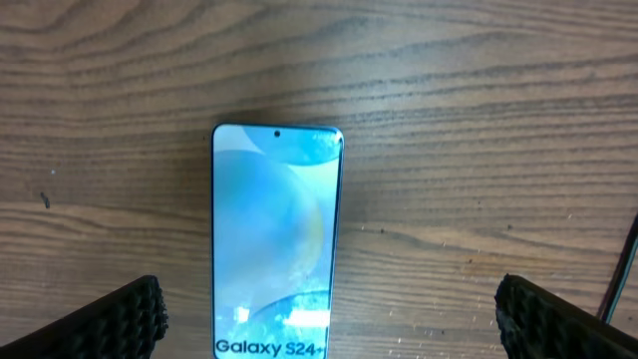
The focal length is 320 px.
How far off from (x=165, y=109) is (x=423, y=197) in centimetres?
16.4

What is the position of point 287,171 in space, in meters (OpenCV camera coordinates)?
(-0.019, -0.005, 0.188)

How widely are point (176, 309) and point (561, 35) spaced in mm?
292

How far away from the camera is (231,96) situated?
0.615ft

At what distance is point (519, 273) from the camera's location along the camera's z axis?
21.8 cm

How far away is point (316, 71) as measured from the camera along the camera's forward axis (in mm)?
186

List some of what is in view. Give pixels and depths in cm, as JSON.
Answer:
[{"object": "phone", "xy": [276, 239], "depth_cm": 19.6}]

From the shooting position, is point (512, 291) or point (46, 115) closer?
point (512, 291)

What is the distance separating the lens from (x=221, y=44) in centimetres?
18.2

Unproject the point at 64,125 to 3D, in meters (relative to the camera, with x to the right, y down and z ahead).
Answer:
(-0.150, -0.032, 0.188)

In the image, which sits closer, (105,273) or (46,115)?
(46,115)

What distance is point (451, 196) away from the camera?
20.5cm

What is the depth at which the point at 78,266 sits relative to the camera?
20.6cm

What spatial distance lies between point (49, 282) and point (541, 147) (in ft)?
1.07

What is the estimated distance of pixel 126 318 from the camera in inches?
2.79

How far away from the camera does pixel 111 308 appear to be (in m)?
0.07

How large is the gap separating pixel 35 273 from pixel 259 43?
20.4cm
